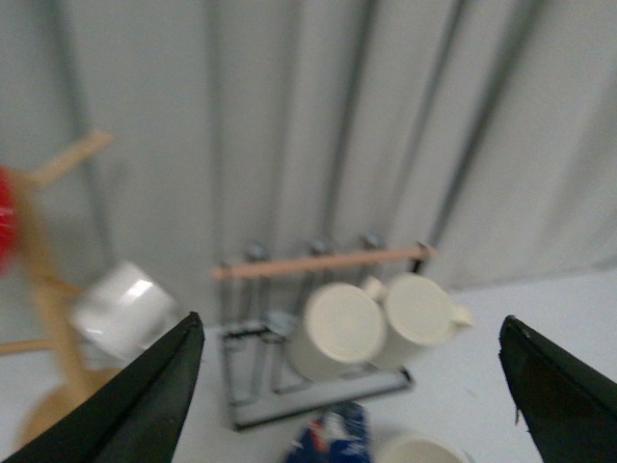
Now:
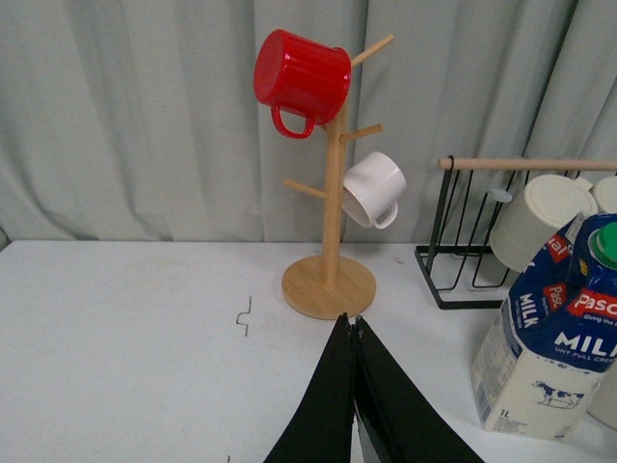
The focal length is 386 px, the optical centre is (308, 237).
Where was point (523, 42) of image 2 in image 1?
[300, 127]
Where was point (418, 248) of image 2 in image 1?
[223, 337]
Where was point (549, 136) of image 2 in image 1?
[350, 215]
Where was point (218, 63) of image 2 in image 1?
out of view
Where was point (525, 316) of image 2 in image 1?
out of view
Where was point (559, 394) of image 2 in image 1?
out of view
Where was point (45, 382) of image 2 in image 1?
out of view
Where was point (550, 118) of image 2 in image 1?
[348, 198]
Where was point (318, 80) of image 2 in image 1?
out of view
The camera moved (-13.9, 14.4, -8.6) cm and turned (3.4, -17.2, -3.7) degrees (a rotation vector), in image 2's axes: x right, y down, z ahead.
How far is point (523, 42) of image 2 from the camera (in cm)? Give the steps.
Same point in image 1: (300, 127)
Lens distortion: small
Corrected for the turn = (300, 127) rotated by (-3.4, 17.2, 3.7) degrees = (425, 151)
Disparity in y = 151 - 42 = 109 px
Pixels from centre = 151 - 237 = -86 px
Depth = (focal length * move down - pixels from centre * move ahead) / disparity = (386 * 14.4 - (-86) * (-8.6)) / 109 = (5558.4 - 739.6) / 109 = 4818.8 / 109 = 44.2 cm
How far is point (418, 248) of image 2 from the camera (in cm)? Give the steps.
Same point in image 1: (223, 337)
Lens distortion: small
Corrected for the turn = (223, 337) rotated by (-3.4, 17.2, 3.7) degrees = (333, 357)
Disparity in y = 357 - 248 = 109 px
Pixels from centre = 357 - 237 = 120 px
Depth = (focal length * move down - pixels from centre * move ahead) / disparity = (386 * 14.4 - 120 * (-8.6)) / 109 = (5558.4 - (-1032)) / 109 = 6590.4 / 109 = 60.5 cm
